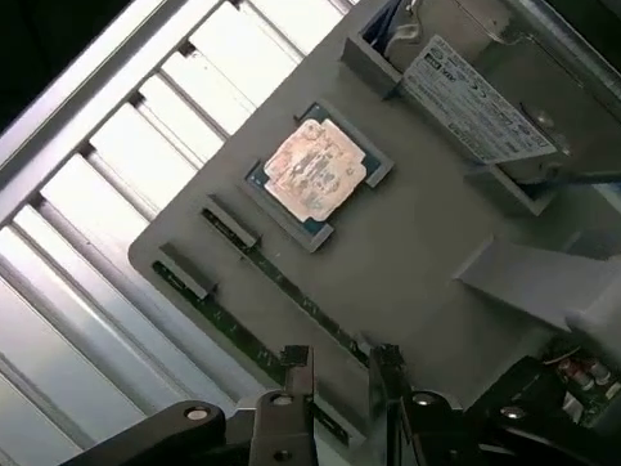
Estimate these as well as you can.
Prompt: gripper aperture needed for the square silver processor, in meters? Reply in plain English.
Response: Best guess: 0.049 m.

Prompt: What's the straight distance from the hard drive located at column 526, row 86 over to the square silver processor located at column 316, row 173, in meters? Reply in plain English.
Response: Estimated: 0.122 m.

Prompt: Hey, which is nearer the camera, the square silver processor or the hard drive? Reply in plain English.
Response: Should be the hard drive.

